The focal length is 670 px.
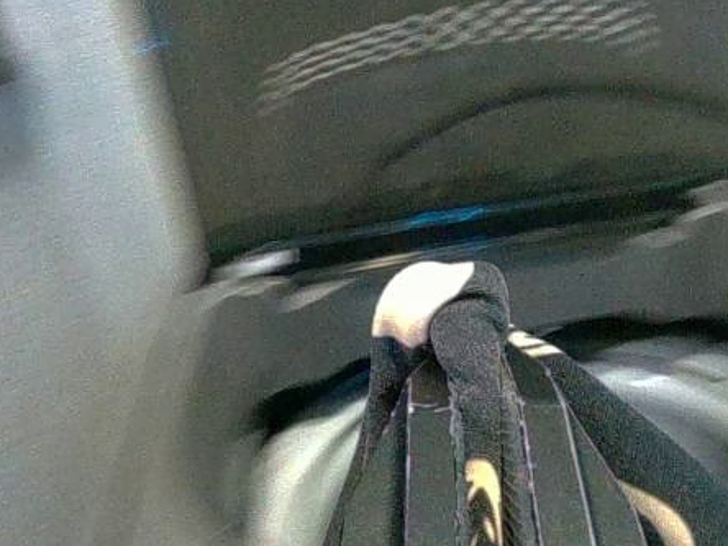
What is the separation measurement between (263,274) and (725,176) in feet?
1.117

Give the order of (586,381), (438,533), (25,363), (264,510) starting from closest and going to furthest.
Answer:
(438,533), (586,381), (264,510), (25,363)

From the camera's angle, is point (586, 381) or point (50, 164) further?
point (50, 164)

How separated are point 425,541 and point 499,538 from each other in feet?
0.033

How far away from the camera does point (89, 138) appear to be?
2.024 ft

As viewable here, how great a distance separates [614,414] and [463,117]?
0.395 m

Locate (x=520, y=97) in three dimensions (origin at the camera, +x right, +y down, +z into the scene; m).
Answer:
(0.110, -0.123, 0.459)

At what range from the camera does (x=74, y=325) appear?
0.650 metres

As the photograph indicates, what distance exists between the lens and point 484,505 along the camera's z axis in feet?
0.241

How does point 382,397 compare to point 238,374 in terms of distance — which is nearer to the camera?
point 382,397

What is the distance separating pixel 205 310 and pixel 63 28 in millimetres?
324

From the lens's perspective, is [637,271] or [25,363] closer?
[637,271]

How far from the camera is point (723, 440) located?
44.6 centimetres

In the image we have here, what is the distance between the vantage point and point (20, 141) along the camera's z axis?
2.010 feet

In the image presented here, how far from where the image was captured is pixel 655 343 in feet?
1.635

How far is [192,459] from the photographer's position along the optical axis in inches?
15.61

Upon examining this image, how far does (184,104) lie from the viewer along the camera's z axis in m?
0.450

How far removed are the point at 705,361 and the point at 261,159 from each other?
13.89 inches

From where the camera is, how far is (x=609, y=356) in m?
0.511

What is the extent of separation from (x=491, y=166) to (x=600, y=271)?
110 mm

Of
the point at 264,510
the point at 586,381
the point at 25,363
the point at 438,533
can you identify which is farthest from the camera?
the point at 25,363

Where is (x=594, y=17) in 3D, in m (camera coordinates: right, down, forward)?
(0.155, -0.172, 0.438)

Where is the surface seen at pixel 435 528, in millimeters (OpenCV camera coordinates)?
(7, 27, 68)
